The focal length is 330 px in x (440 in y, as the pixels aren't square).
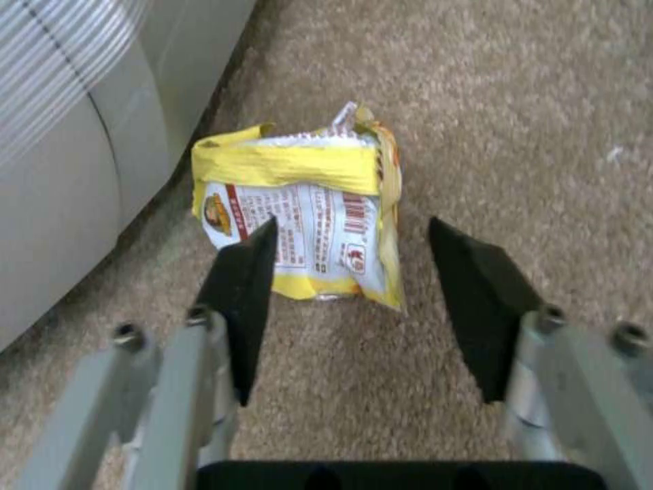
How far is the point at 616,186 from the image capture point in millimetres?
131

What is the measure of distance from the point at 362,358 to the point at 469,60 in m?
0.124

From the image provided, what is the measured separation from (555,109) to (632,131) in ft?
0.092

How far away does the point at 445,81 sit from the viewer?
0.168m

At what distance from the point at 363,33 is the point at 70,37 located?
140 millimetres

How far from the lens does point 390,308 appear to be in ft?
0.472

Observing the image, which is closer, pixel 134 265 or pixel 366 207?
pixel 366 207

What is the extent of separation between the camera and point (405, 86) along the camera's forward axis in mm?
173

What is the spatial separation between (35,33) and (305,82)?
0.120 meters

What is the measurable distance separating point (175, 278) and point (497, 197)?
164mm

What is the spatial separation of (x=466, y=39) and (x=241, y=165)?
12.6 cm

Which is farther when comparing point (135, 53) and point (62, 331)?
point (62, 331)

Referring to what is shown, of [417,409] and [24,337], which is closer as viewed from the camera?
[417,409]

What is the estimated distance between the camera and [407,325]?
14.0 centimetres

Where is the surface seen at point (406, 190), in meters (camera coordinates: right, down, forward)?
(0.038, -0.020, 0.158)

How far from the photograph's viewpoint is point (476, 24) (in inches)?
6.72

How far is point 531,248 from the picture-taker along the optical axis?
0.440 ft

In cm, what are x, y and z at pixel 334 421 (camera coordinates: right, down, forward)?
(0.3, 5.5, 13.8)

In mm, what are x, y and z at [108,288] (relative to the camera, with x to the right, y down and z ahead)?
(-126, 19, 190)

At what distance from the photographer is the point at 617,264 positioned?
0.403ft

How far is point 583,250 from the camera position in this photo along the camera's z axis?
0.128 meters
